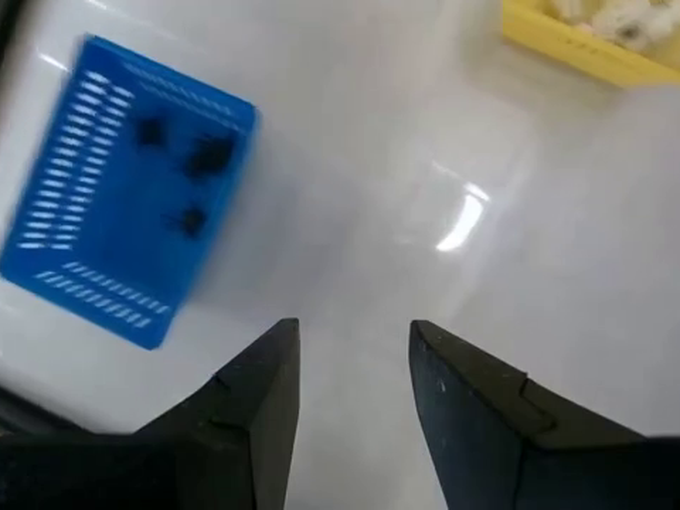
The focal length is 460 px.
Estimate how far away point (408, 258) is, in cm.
30.4
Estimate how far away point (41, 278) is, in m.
0.280
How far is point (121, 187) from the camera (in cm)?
31.4
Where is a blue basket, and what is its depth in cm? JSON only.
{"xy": [135, 172], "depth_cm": 31.2}
